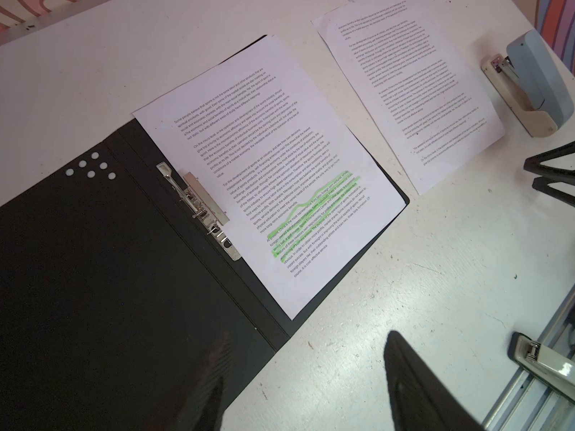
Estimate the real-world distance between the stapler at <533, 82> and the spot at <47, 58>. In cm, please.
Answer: Roughly 66.4 cm in a straight line.
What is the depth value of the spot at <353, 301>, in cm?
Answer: Maybe 29.8 cm.
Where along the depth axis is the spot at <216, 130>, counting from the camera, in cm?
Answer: About 31.5 cm from the camera.
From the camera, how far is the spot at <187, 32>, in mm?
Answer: 334 mm.
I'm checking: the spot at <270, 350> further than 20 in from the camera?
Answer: No
